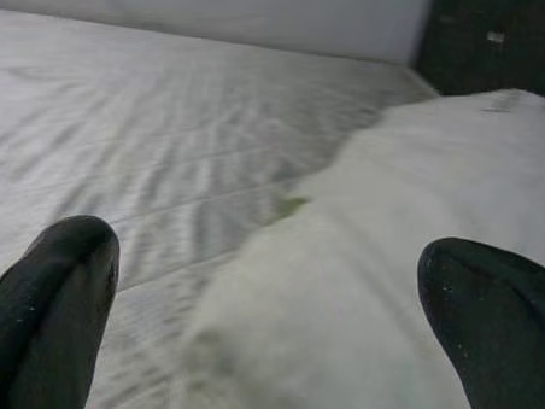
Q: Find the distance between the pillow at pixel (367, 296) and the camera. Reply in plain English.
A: Close to 26.8 cm.
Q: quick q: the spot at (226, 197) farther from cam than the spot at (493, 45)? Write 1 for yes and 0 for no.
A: 0
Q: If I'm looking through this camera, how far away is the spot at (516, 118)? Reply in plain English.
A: That's 46.7 cm.
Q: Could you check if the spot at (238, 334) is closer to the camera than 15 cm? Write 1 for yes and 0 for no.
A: 0
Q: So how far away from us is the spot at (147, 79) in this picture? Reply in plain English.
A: The depth is 96.8 cm.
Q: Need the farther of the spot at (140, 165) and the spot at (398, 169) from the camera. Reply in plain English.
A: The spot at (140, 165) sits farther back.
